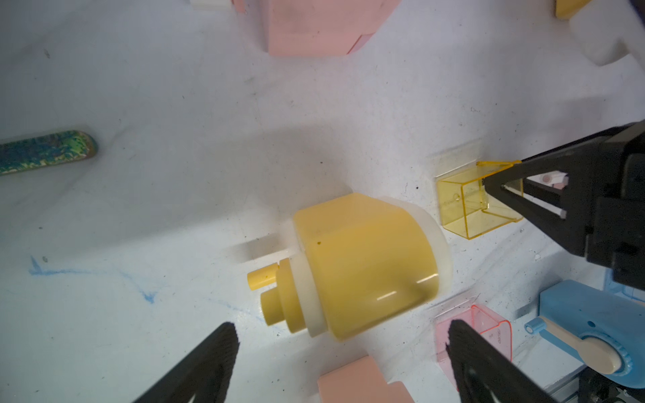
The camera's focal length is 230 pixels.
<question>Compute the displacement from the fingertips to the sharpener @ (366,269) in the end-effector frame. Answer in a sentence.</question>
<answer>You'd move 1.4 cm right, 2.6 cm up and 0.6 cm forward.</answer>
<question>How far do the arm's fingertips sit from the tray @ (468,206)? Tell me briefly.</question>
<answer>16.8 cm from the fingertips.</answer>
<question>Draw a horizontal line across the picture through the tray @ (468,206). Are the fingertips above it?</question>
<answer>No.</answer>
